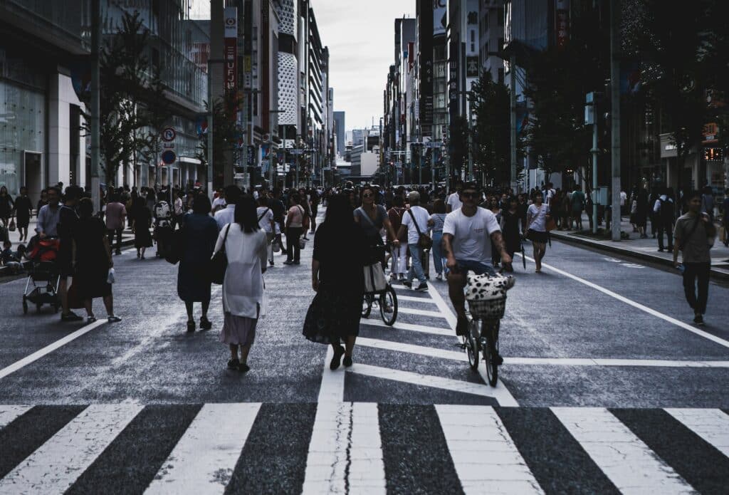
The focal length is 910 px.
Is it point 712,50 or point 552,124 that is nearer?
point 712,50

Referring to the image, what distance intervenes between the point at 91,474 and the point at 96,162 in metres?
24.4

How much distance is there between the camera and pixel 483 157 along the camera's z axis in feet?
205

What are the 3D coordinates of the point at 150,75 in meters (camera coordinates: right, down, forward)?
(-13.58, -10.89, 57.94)

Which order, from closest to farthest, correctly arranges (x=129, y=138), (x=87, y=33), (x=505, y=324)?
(x=505, y=324), (x=129, y=138), (x=87, y=33)

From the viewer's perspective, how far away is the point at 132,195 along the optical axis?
29.8 metres

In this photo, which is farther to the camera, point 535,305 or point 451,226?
point 535,305

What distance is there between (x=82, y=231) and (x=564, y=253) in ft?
58.3

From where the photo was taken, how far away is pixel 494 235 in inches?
349

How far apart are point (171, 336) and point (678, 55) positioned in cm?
2294

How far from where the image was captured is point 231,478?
5383 mm

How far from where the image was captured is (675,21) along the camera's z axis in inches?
1148

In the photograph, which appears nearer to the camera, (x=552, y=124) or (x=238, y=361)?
(x=238, y=361)

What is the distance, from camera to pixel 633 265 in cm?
2239

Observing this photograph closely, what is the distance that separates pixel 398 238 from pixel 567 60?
27.5 meters

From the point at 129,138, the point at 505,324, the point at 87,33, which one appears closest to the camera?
the point at 505,324

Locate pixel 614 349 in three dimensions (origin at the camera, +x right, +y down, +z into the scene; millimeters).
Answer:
(2824, 1149, 10297)

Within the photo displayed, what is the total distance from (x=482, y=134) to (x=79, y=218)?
51.7 meters

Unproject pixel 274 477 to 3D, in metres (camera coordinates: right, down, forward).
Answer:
(-0.53, 1.36, 5.41)

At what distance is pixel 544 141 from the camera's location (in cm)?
4162

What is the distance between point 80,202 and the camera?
12.2 meters

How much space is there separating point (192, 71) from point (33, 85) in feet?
98.5

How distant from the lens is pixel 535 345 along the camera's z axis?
1055 centimetres
